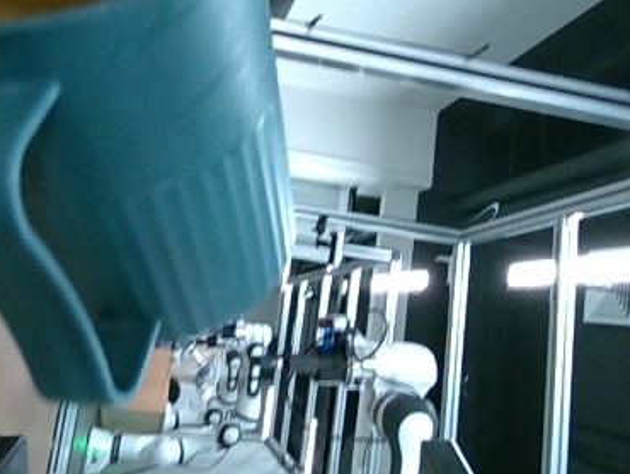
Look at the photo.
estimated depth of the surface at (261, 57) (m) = 0.146
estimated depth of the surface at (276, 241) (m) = 0.176
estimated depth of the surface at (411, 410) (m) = 1.172
